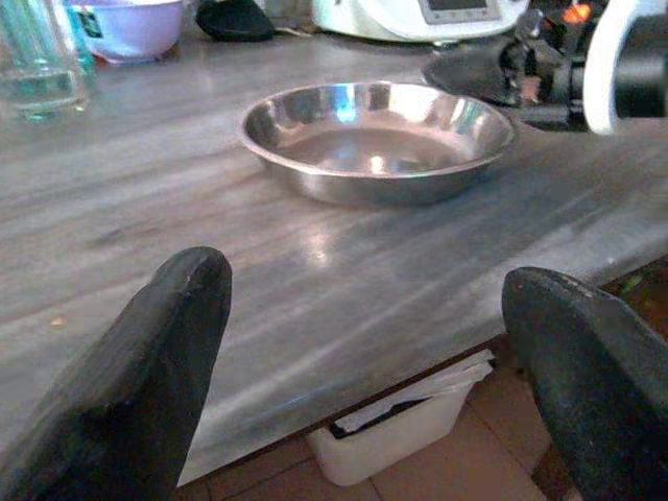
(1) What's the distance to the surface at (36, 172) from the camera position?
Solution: 0.237 metres
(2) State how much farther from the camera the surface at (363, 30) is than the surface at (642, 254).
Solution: 0.367 metres
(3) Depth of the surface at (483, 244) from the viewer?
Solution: 0.176 metres
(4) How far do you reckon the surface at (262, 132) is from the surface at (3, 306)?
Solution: 0.160 metres
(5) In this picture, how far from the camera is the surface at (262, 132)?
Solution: 0.259 metres
